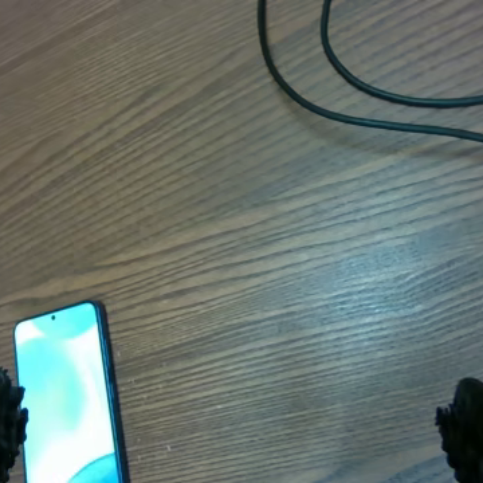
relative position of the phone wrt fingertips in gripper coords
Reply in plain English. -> 111 millimeters to the left, 172 millimeters down and 129 millimeters forward.
